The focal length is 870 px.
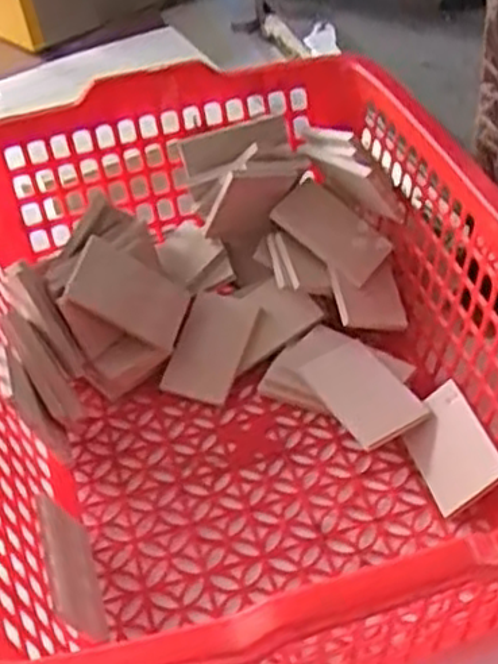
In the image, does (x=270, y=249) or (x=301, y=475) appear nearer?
(x=301, y=475)

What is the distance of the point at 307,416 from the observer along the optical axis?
0.646 m

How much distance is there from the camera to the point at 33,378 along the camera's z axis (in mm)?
642

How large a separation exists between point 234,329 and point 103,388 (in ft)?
0.363

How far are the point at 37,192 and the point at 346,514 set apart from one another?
35.7 centimetres

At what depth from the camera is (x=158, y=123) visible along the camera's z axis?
69.9 centimetres

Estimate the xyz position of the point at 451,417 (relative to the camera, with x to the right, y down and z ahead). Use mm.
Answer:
(139, 59, 590)

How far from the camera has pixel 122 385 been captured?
2.202 ft

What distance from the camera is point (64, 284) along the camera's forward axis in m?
0.645

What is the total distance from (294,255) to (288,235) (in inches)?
0.65

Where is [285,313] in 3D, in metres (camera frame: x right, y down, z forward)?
(0.029, -0.014, 0.678)

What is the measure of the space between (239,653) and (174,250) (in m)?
0.434

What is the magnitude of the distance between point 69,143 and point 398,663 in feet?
1.482

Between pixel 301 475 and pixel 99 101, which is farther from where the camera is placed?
pixel 99 101

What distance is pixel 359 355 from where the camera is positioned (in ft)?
2.113

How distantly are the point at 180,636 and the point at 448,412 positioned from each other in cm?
30.4

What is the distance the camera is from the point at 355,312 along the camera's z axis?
25.37 inches

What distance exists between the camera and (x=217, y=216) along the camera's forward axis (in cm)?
69.2

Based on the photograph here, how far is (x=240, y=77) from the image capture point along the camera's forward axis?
0.692 meters

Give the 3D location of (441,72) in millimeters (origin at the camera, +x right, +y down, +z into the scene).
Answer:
(197, -264, 890)
